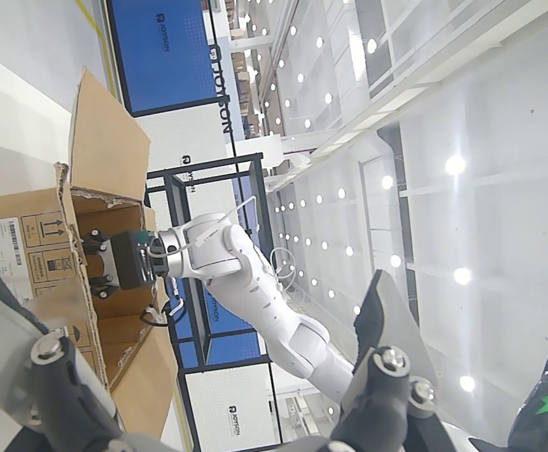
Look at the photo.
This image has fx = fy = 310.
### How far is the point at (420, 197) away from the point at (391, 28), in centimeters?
Best guess: 247.6 centimeters.

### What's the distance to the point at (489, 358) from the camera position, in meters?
4.399 meters.

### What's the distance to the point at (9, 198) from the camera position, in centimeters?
Somewhere near 27.7 centimeters.

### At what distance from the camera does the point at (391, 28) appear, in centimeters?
The camera is 479.9 centimeters from the point at (391, 28).

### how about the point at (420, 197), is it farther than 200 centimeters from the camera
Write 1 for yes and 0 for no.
1

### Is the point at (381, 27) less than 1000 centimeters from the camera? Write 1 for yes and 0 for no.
1

